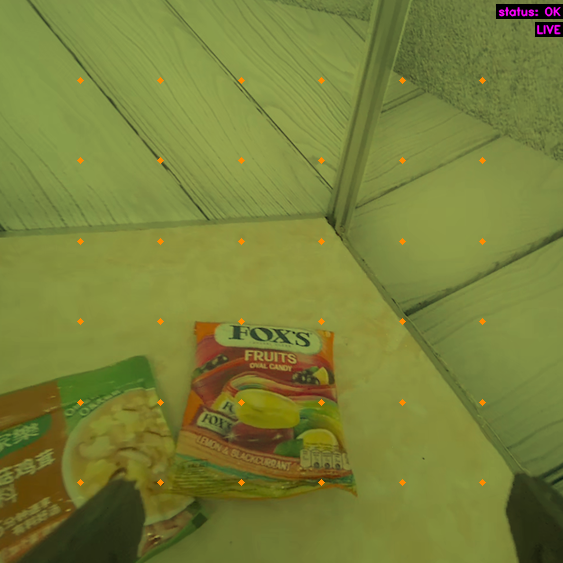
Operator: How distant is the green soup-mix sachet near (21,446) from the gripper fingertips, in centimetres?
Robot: 25.8 cm
